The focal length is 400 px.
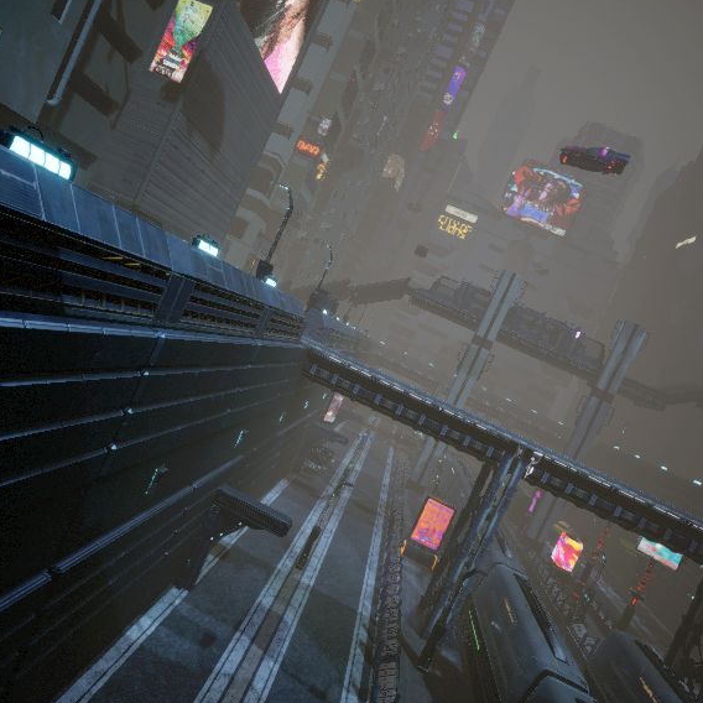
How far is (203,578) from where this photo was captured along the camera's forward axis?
63.8ft

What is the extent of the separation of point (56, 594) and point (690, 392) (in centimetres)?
5516

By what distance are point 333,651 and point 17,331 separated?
19232 millimetres

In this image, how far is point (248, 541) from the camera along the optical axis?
2367cm

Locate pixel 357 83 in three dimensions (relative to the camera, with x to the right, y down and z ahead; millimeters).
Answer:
(865, -37781, 55581)

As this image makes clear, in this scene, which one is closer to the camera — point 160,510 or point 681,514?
point 160,510

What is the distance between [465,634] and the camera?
21.7 meters

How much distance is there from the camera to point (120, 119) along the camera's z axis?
2165cm

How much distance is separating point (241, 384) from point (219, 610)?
1080 centimetres

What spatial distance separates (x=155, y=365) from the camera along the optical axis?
31.1ft

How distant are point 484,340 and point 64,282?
41872 millimetres

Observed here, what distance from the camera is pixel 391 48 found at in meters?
66.9

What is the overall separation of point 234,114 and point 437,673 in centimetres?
3383

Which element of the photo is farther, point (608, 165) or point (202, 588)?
point (608, 165)

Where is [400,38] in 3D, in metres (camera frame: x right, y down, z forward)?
(8.58, -54.32, 68.14)

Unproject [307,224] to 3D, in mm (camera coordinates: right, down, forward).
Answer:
(-7742, -22710, 71087)

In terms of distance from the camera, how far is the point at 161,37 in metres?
21.5

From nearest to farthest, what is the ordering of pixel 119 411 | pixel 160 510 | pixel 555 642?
pixel 119 411 → pixel 160 510 → pixel 555 642

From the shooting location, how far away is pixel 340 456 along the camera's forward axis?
4637cm

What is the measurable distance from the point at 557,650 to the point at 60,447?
1971 centimetres

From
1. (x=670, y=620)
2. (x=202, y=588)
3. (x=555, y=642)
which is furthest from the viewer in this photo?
(x=670, y=620)

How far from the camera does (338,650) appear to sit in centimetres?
1856

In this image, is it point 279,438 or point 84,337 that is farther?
point 279,438
